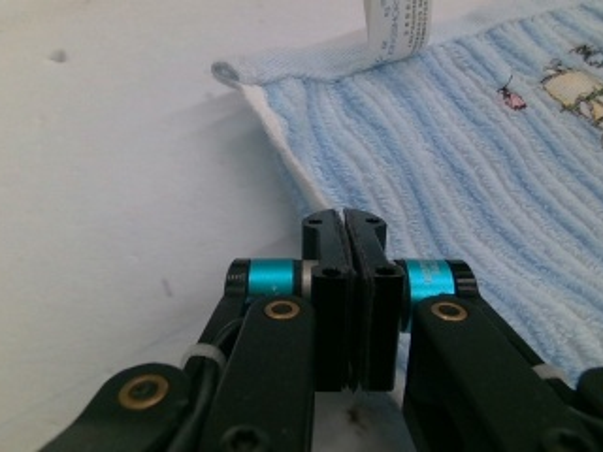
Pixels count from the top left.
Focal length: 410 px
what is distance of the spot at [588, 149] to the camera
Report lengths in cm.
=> approx. 14.4 cm
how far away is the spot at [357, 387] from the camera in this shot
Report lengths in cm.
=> approx. 9.2 cm
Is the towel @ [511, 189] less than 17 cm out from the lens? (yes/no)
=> yes
